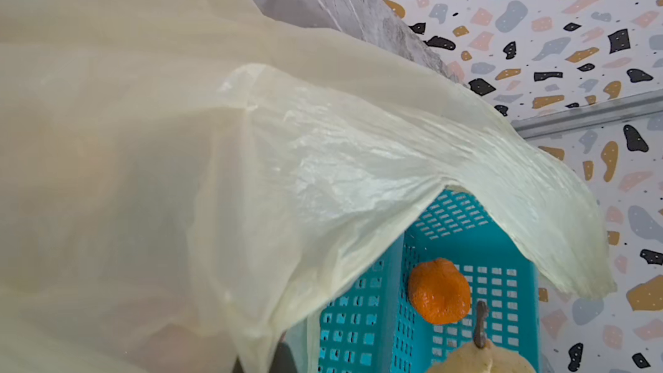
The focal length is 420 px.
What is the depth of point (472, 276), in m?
0.459
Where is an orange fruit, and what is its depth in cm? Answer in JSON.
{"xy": [440, 290], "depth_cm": 41.3}
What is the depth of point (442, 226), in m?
0.469
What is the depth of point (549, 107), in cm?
76.2
